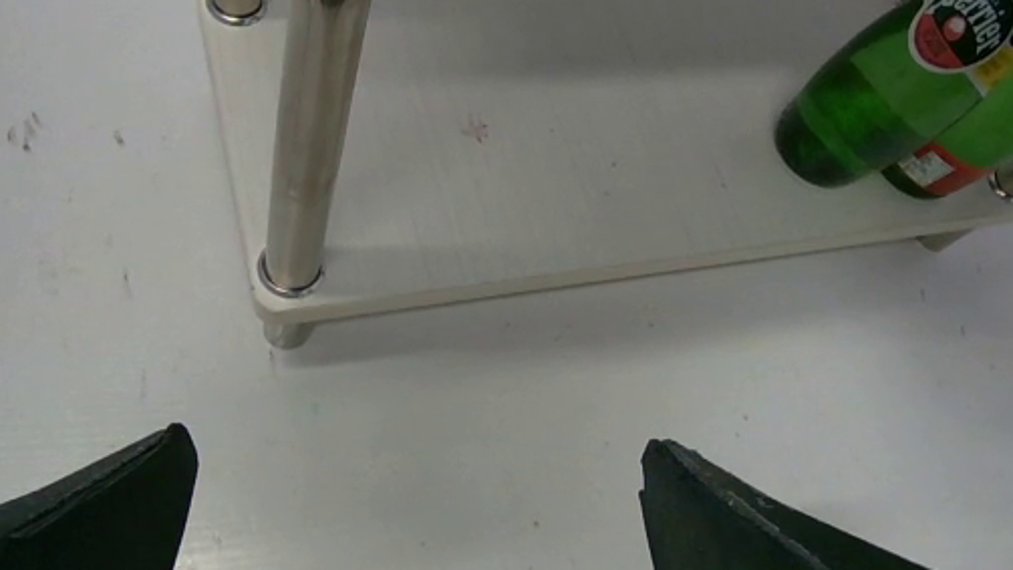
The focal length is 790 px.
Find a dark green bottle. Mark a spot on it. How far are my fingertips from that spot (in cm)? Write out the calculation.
Where the fingertips would meet: at (414, 453), depth ~ 14.9 cm
Dark green bottle: at (925, 63), depth ~ 37.8 cm
Ahead = object depth - fingertip depth = 37.8 - 14.9 = 22.9 cm
Right of the fingertips ~ 23.9 cm
Down from the fingertips ~ -16.1 cm
Straight-line distance = sqrt(ahead**2 + right**2 + down**2) = sqrt(22.9**2 + 23.9**2 + (-16.1)**2) = 36.8 cm
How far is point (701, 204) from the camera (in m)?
0.43
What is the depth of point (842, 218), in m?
0.46
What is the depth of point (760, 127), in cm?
46.8
